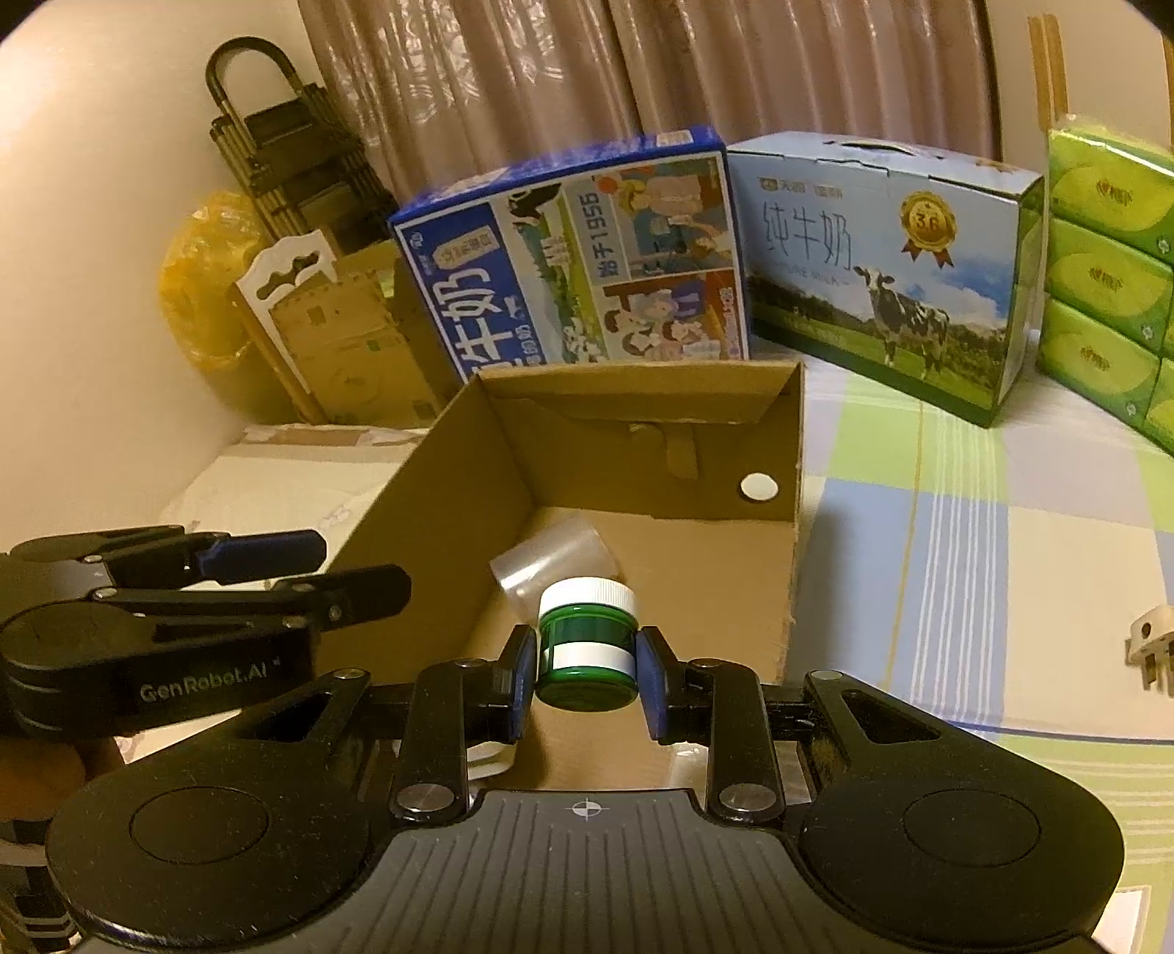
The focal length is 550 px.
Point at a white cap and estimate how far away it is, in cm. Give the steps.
Pixel: (572, 591)
Opposite edges: (541, 596), (635, 598)
Span in pixels = sqrt((635 - 541)^2 + (598 - 596)^2) = 94 px
Physical span ≈ 2.5 cm
Depth = focal length * physical span / span in pixels = 550 * 2.5 / 94 = 14.6 cm
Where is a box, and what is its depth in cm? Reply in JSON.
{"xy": [596, 253], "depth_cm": 40.9}
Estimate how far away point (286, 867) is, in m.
0.041
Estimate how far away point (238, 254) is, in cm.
109.1
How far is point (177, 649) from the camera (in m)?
0.092
